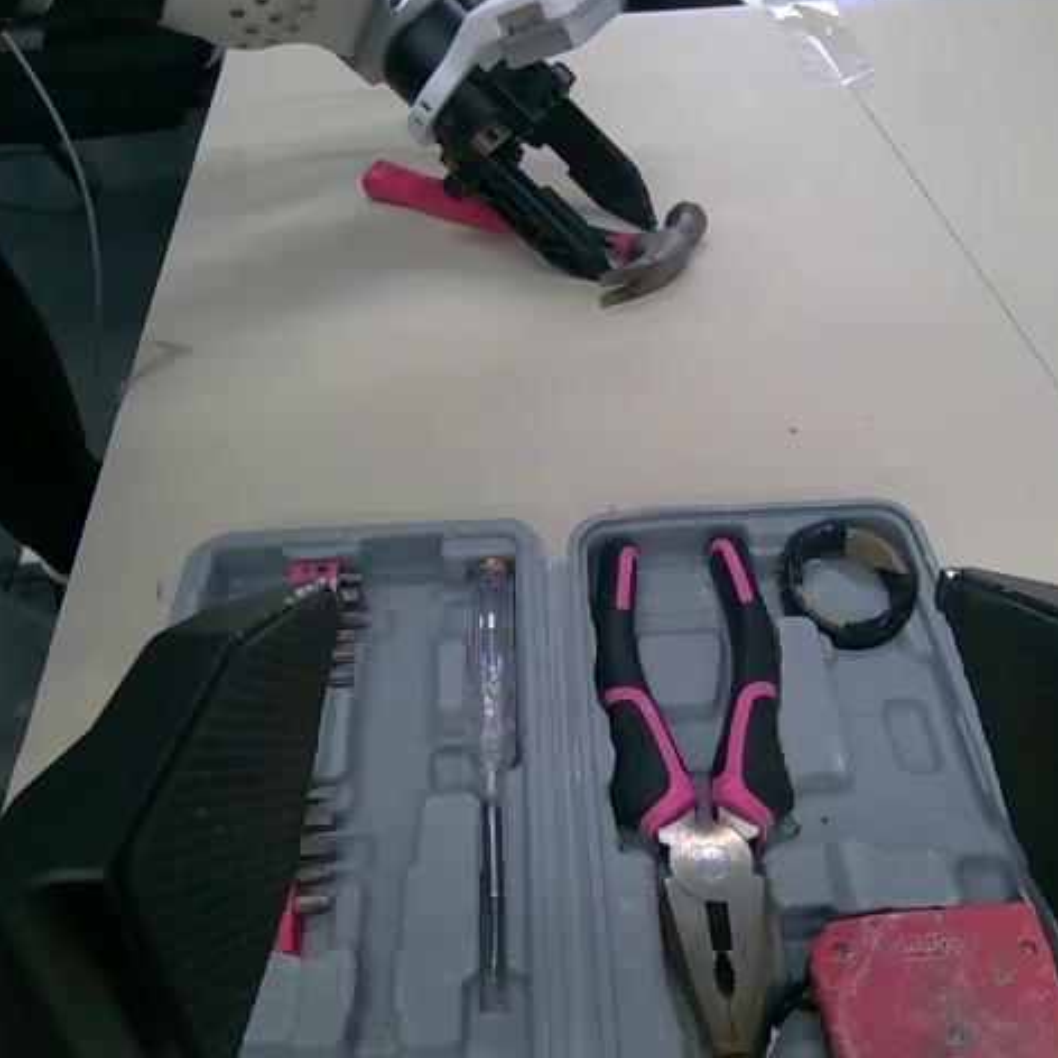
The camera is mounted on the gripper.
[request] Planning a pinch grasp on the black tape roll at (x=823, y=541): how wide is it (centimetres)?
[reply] 4.4 cm
